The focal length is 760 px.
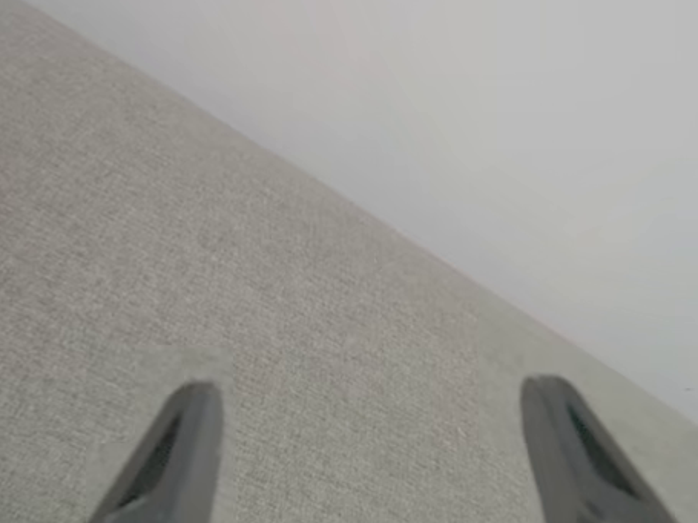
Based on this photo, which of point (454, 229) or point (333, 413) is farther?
point (454, 229)

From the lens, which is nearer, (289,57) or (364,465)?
(364,465)

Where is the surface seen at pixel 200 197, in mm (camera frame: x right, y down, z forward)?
(-66, -29, 339)

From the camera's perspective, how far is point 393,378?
1.029 feet

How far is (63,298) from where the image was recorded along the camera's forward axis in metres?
0.25

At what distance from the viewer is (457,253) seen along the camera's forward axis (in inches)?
25.95

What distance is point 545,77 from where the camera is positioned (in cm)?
57.3

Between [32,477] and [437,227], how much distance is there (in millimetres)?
477

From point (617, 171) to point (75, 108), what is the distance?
17.28 inches

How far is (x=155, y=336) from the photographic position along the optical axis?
263 mm

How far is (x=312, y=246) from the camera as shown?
0.36 metres

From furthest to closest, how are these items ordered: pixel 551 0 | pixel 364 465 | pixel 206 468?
pixel 551 0 > pixel 364 465 > pixel 206 468

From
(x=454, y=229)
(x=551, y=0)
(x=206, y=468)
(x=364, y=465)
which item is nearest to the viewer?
(x=206, y=468)

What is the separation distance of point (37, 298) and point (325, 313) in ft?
0.39

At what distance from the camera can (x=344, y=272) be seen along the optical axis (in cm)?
35.5

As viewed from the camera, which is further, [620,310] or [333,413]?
[620,310]

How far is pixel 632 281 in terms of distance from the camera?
679 mm

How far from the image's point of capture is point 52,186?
0.962 feet

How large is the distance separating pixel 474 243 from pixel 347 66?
19.0cm

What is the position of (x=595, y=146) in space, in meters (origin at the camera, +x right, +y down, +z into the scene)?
(0.201, -0.094, 0.605)

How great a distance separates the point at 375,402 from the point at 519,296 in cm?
41.9

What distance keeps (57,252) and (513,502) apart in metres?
0.20

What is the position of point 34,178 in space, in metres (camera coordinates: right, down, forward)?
(-0.119, -0.031, 0.290)
